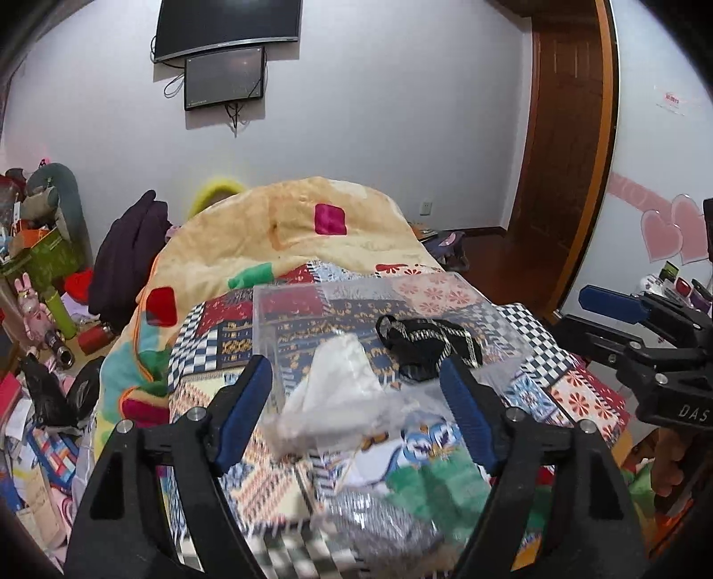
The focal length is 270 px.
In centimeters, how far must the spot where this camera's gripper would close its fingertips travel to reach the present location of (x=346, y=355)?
13.1

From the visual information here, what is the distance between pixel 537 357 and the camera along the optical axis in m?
0.326

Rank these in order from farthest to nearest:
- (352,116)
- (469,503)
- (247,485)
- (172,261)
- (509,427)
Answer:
1. (352,116)
2. (172,261)
3. (247,485)
4. (469,503)
5. (509,427)

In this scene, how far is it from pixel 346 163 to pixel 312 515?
1.569 m

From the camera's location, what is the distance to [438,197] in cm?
180.3

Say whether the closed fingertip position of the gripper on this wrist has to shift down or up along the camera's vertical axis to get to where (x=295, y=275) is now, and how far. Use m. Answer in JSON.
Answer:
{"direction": "up", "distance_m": 0.056}

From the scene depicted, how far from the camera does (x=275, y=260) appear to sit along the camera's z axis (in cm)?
54.9

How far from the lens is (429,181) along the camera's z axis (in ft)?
5.583

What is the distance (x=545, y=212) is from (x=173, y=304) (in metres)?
2.284

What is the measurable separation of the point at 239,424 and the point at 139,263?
715mm

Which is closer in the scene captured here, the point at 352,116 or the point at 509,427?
the point at 509,427

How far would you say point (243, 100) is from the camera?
1015 millimetres

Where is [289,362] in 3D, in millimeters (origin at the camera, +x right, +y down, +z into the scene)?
(-76, 84, 296)

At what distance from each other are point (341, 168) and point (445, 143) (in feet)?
2.432

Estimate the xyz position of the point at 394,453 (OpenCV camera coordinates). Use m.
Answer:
(0.034, 0.149, 0.214)

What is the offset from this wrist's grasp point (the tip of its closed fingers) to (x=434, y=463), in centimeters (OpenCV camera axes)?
(6.0, 10.2, 4.4)

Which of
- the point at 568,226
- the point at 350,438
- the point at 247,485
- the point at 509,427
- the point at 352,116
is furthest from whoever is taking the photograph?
the point at 568,226

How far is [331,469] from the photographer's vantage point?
197mm

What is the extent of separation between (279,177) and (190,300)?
106.3 centimetres

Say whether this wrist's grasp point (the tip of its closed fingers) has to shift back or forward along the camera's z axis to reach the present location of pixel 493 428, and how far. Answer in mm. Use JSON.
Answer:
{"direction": "back", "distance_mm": 64}

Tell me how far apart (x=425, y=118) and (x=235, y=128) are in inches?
43.76

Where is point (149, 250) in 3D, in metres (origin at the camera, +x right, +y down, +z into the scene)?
(-0.557, -0.100, 0.580)

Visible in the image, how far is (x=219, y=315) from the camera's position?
0.380 metres

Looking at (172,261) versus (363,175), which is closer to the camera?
(172,261)

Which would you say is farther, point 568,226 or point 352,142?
point 568,226

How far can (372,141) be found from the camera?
141.9 centimetres

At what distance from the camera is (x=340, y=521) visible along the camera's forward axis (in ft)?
0.511
